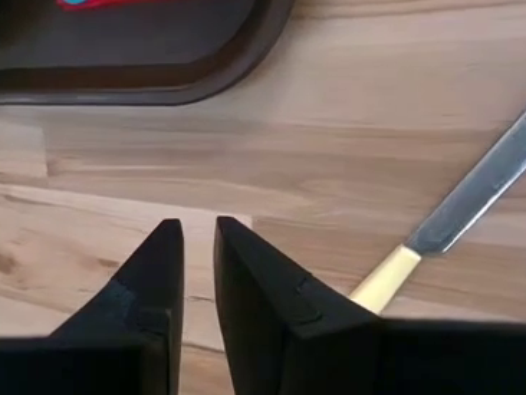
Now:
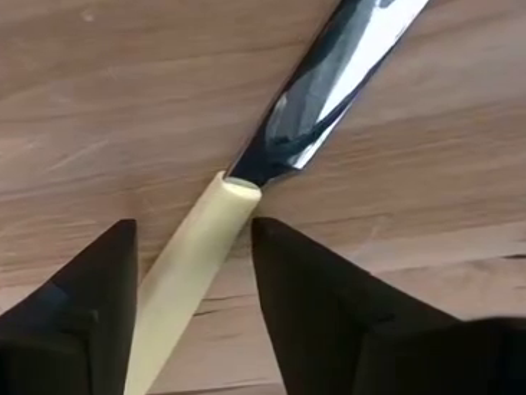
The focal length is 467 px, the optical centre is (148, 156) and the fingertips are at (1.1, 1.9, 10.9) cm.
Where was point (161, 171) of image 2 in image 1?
[358, 233]
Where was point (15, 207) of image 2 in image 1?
[288, 229]
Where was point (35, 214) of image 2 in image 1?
[295, 235]
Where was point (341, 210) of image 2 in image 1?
[446, 282]
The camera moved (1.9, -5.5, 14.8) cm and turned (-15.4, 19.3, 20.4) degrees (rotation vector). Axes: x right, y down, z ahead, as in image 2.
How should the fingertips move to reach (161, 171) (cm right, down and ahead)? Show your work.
Same point in image 1: (358, 233)
Lens distortion: small
Corrected for the turn = (358, 233) rotated by (15.4, -19.3, -20.4) degrees = (182, 61)
Parallax in y = 61 - 171 = -110 px
Pixels from centre = 61 - 156 = -95 px
Depth = (focal length * move down - pixels from centre * move ahead) / parallax = (467 * (-5.5) - (-95) * 14.8) / (-110) = (-2568.5 - (-1406)) / (-110) = -1162.5 / (-110) = 10.6 cm
Right of the camera = (x - centre x) * depth / focal length = (161 - 148) * 10.6 / 467 = 0.3 cm
Down from the camera = (y - centre y) * depth / focal length = (171 - 156) * 10.6 / 467 = 0.3 cm
Offset = (right, down, depth) - fingertips = (0.3, 0.3, 10.6) - (1.1, 1.9, 10.9) = (-0.8, -1.6, -0.3) cm
Is that point where the fingertips would close? maybe
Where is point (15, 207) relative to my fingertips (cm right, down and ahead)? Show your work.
Same point in image 1: (288, 229)
Lens distortion: small
Corrected for the turn = (288, 229) rotated by (15.4, -19.3, -20.4) degrees = (123, 80)
Parallax in y = 80 - 207 = -127 px
Pixels from centre = 80 - 156 = -76 px
Depth = (focal length * move down - pixels from centre * move ahead) / parallax = (467 * (-5.5) - (-76) * 14.8) / (-127) = (-2568.5 - (-1124.8)) / (-127) = -1443.7 / (-127) = 11.4 cm
Right of the camera = (x - centre x) * depth / focal length = (15 - 148) * 11.4 / 467 = -3.2 cm
Down from the camera = (y - centre y) * depth / focal length = (207 - 156) * 11.4 / 467 = 1.2 cm
Offset = (right, down, depth) - fingertips = (-3.2, 1.2, 11.4) - (1.1, 1.9, 10.9) = (-4.3, -0.7, 0.5) cm
Is that point where the fingertips would close? maybe
